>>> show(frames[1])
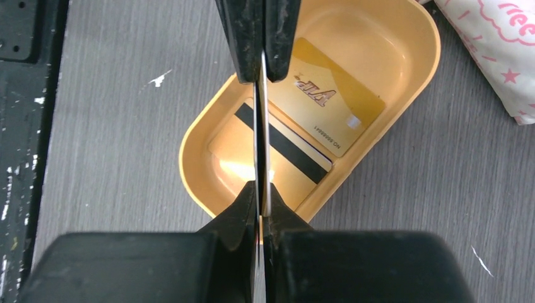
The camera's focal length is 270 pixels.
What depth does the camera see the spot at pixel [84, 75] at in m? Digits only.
0.247
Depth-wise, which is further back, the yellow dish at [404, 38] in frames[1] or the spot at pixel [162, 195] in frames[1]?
spot at pixel [162, 195] in frames[1]
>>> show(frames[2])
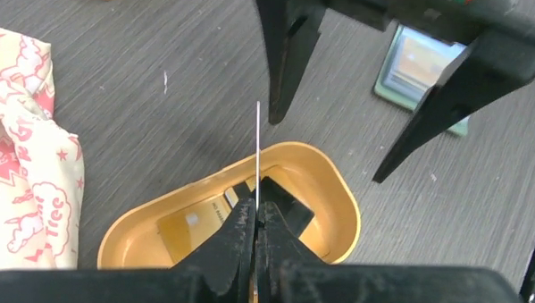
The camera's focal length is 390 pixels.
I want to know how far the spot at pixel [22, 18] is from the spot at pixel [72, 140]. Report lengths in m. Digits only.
0.183
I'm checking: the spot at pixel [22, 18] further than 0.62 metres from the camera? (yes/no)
No
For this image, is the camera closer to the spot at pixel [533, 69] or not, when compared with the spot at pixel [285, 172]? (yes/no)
Yes
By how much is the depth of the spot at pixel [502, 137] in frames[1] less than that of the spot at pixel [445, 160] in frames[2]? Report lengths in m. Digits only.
0.186
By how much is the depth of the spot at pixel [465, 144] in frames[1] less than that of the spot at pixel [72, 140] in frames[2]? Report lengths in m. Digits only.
0.051
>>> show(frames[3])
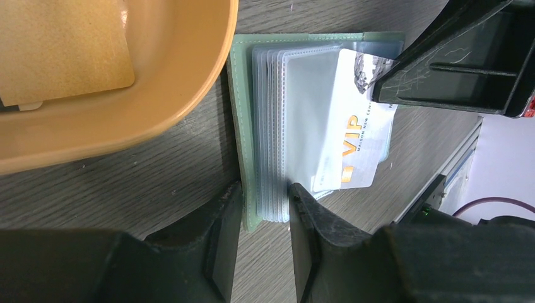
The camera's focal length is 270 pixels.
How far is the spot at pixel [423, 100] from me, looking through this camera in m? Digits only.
0.167
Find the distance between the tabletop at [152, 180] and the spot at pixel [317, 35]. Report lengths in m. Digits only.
0.119
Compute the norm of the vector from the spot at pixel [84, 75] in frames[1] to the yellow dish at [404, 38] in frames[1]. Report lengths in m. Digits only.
0.271
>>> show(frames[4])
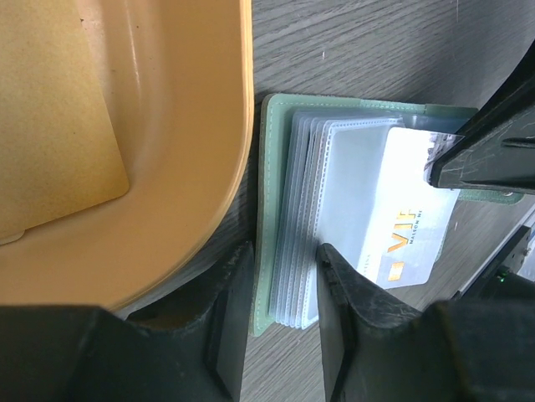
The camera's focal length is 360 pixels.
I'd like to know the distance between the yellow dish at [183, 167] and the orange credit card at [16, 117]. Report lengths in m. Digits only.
0.038
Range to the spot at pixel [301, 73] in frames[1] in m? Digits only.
0.213
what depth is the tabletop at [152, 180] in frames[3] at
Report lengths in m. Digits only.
0.117
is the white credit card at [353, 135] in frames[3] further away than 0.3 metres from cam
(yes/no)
No
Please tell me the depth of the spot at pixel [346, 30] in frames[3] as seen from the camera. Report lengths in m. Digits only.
0.177
